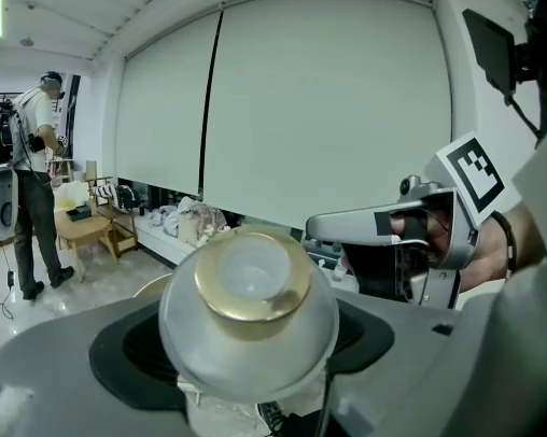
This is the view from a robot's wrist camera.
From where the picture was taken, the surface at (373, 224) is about 12.5 centimetres away.
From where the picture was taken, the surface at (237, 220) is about 160.3 centimetres away.
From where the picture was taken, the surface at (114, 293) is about 91.7 centimetres away.
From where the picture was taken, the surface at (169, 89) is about 112.5 centimetres away.
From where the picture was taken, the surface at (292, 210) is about 112.4 centimetres away.
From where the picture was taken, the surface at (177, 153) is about 127.2 centimetres away.
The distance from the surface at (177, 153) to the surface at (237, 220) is 87.5 centimetres.
